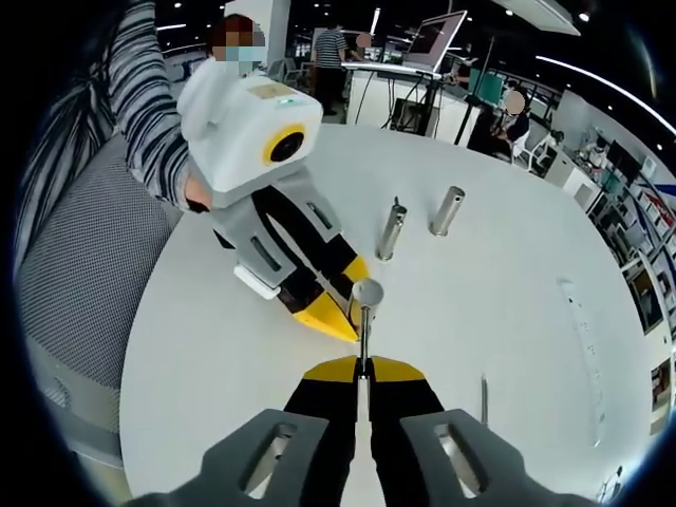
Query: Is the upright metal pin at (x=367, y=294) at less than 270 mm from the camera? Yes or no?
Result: yes
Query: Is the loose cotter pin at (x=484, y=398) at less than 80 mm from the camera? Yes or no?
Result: no
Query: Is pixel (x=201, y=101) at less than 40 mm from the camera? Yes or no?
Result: no
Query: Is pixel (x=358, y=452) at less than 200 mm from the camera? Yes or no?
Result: yes
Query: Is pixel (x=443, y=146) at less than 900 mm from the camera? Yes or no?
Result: yes
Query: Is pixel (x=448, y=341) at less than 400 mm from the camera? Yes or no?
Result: yes
